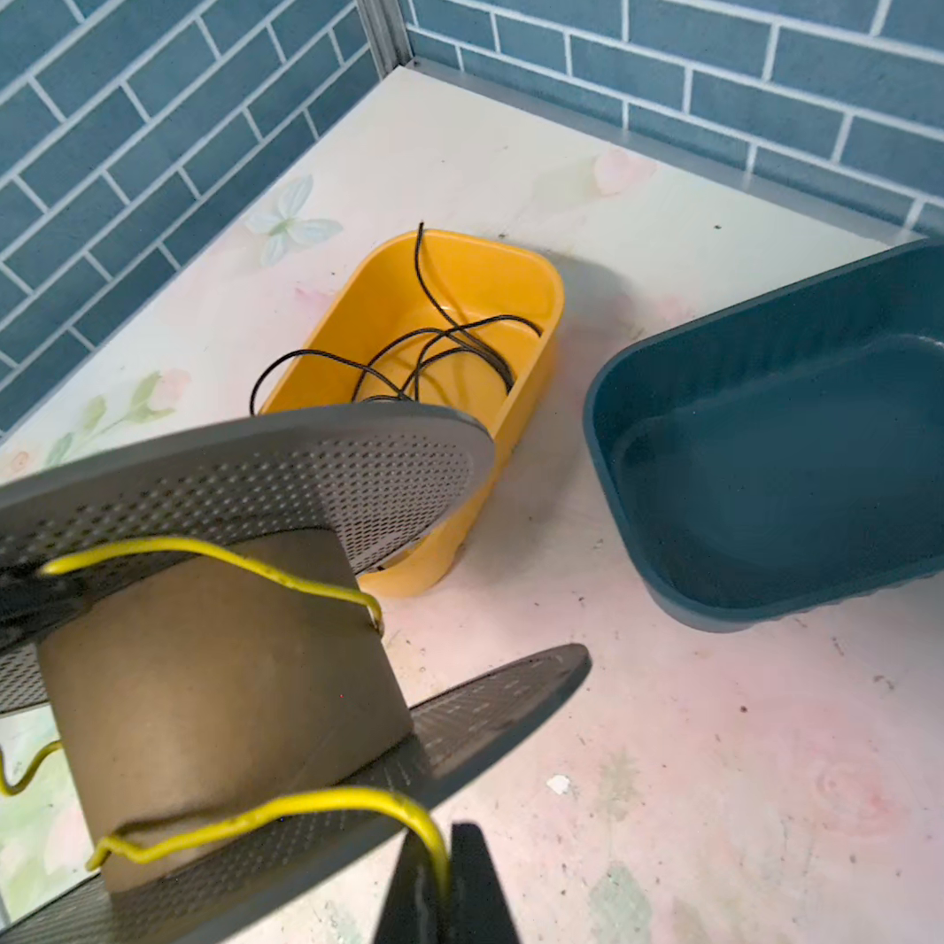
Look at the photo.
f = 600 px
Input: Would the cardboard core be cut away before the middle if you cropped the photo bit by bit from its right side?
Output: no
Input: A puck slides from the cardboard core horizontally toward the left border of the image. Will it go over the image's central vertical line?
Output: no
